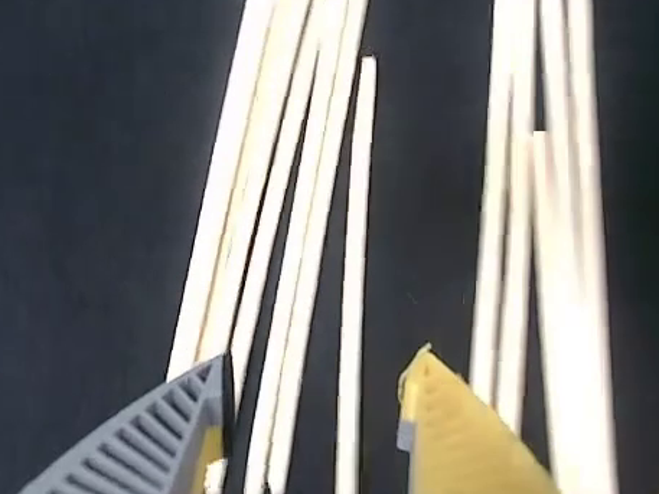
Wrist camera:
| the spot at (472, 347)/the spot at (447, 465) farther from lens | spot at (472, 347) |
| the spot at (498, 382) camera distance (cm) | 21.4 |
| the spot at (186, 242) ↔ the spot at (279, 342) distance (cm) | 4.4 |
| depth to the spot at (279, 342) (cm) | 20.8 |
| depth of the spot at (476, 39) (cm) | 20.5 |
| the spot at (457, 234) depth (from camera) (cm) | 21.0 |
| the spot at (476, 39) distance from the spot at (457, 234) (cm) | 5.8 |
